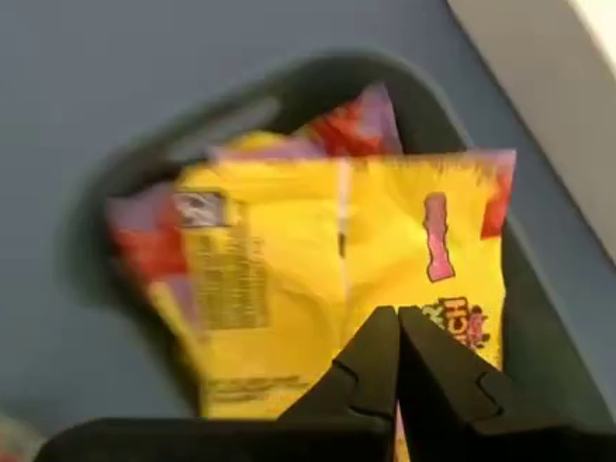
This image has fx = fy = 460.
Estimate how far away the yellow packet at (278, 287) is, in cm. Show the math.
Actual span ≈ 3.6 cm
Edges: (194, 291), (342, 285)
Span in the image = √((342 − 194)² + (291 − 285)²) = 148 px
Distance from the camera = focal length × actual span / span in the image = 460 × 3.6 / 148 = 11.2 cm
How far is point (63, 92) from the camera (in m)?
0.151
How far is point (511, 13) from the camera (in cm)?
16.0
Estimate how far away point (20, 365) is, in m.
0.144
